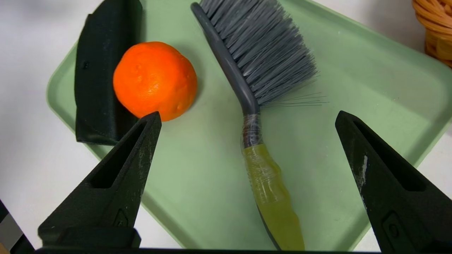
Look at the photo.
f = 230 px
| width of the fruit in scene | 73 mm |
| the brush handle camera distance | 191 mm |
